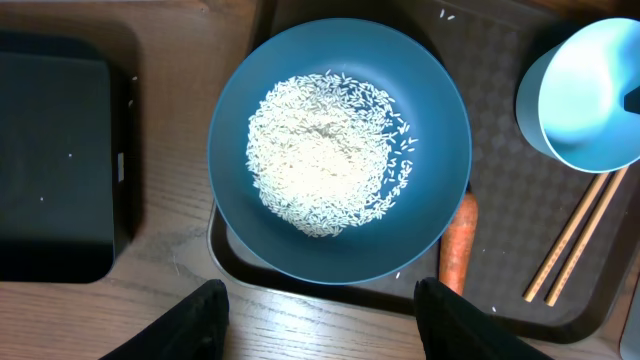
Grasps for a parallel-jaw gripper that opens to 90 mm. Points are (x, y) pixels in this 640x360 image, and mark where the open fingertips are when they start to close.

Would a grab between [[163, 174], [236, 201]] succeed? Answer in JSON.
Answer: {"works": false, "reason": "off_balance"}

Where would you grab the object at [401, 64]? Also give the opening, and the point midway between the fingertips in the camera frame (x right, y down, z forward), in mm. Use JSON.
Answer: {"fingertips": [[411, 158], [474, 157]], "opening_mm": 57, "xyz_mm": [106, -20, 284]}

